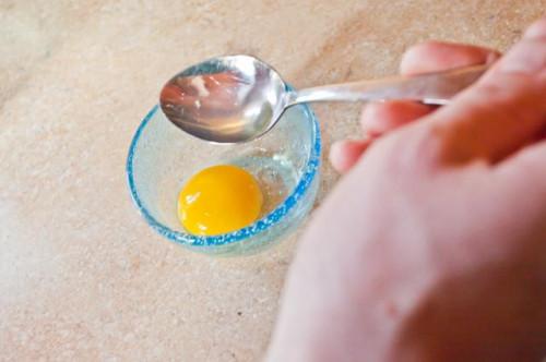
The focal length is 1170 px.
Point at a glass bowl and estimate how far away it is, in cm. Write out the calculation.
Position in the image: (258, 157)
Opposite edges: (129, 179), (317, 175)
Size in pixels = √((317 − 129)² + (179 − 175)²) = 188 px
Actual size ≈ 8.5 cm
Depth = focal length × actual size ÷ size in pixels = 1170 × 8.5 ÷ 188 = 52.9 cm
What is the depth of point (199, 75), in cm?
52.4
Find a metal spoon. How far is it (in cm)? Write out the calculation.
Position in the image: (268, 95)
Opposite edges: (159, 101), (484, 69)
Size in pixels = √((484 − 159)² + (101 − 69)²) = 327 px
Actual size ≈ 14.3 cm
Depth = focal length × actual size ÷ size in pixels = 1170 × 14.3 ÷ 327 = 51.2 cm
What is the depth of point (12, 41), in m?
0.626
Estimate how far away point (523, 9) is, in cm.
55.6
